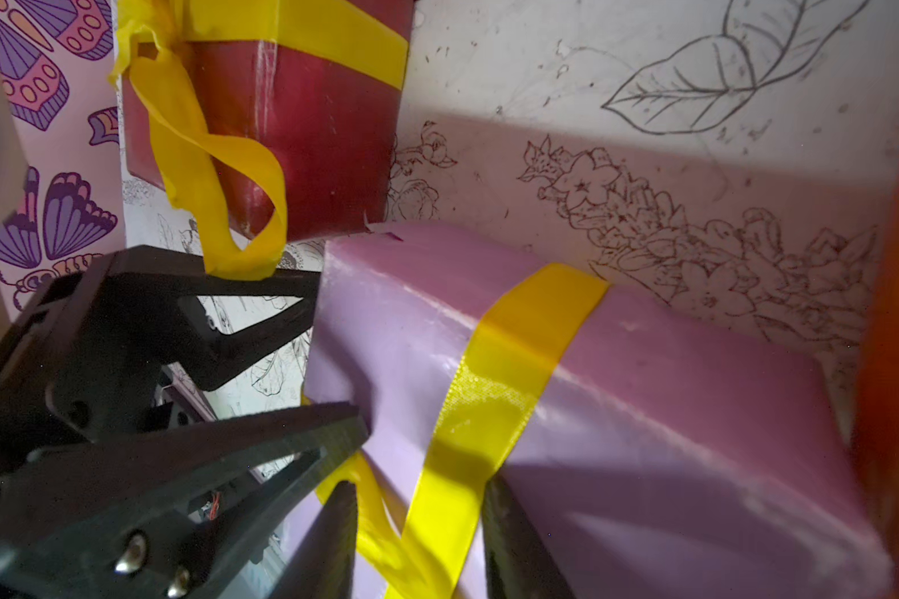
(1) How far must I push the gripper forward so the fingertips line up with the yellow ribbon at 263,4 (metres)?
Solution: 0.092
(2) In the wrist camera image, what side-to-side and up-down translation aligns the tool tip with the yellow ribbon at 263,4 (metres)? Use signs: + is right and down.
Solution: (-0.054, -0.109)
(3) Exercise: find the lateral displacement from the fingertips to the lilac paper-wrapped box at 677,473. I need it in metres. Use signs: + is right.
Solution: +0.047
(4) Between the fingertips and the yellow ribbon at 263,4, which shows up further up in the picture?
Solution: the yellow ribbon at 263,4
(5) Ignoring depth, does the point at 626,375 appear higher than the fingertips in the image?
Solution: yes
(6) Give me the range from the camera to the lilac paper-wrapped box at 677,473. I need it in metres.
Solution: 0.070
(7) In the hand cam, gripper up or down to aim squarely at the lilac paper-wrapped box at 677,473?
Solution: up
